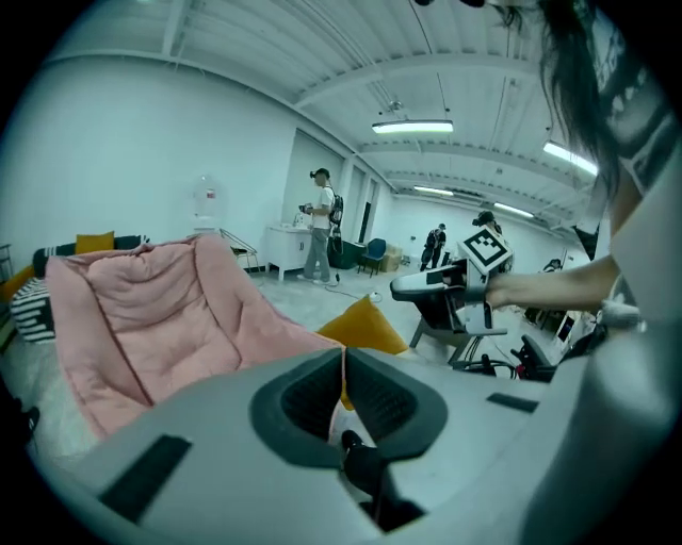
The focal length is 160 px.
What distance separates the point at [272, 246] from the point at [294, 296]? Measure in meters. 0.93 metres
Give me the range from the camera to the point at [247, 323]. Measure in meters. 0.51 metres
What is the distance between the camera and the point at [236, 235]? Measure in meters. 1.96 metres
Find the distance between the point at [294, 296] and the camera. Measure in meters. 1.94 metres
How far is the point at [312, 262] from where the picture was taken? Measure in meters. 2.45 metres
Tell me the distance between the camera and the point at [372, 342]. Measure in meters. 0.81 metres
